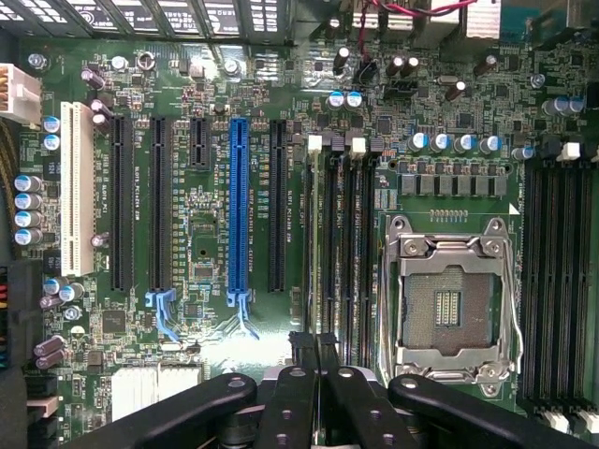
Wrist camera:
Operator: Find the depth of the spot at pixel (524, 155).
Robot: It's roughly 0.202m from the lens.
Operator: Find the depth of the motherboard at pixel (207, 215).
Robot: It's roughly 0.198m from the lens.
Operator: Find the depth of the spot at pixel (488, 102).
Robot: It's roughly 0.205m from the lens.
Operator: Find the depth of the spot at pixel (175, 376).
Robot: It's roughly 0.193m from the lens.
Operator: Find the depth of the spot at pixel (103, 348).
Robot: It's roughly 0.197m from the lens.
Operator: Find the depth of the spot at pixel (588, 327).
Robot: It's roughly 0.210m from the lens.
